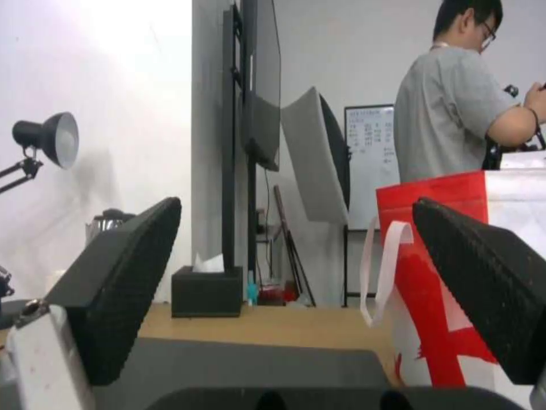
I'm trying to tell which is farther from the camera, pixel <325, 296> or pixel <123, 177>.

Pixel <325, 296>

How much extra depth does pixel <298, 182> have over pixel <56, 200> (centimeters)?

120.3cm

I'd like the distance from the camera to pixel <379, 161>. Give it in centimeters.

266.5cm

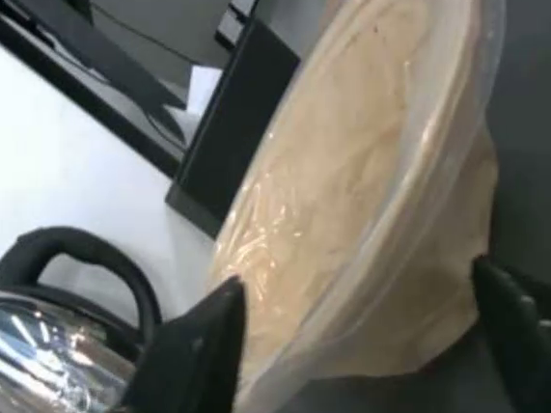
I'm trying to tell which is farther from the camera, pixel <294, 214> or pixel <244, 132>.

Pixel <244, 132>

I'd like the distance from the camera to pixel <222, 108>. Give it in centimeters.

59.2cm

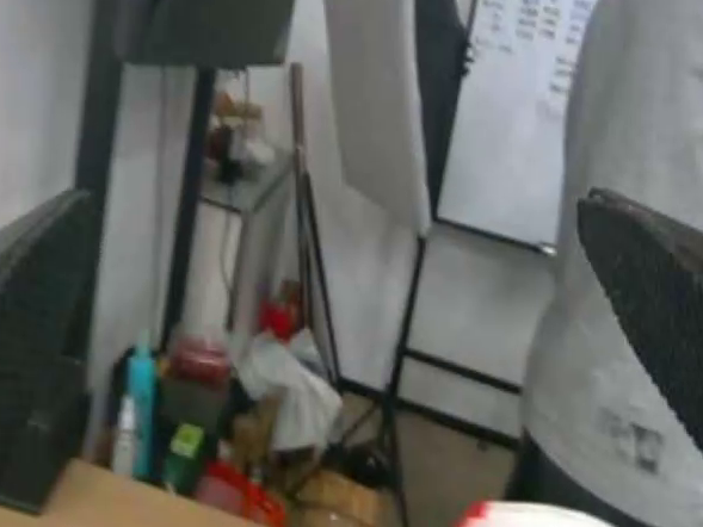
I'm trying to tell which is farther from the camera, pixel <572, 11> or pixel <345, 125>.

Pixel <572, 11>

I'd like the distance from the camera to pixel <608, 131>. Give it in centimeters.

91.4cm

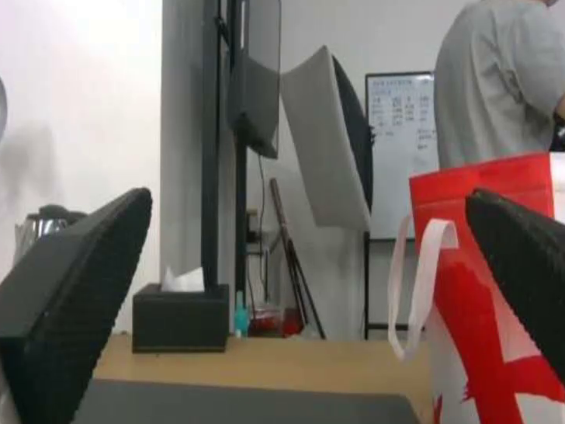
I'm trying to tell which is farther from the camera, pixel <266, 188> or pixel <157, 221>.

Pixel <266, 188>

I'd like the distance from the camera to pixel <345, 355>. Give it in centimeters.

85.1cm

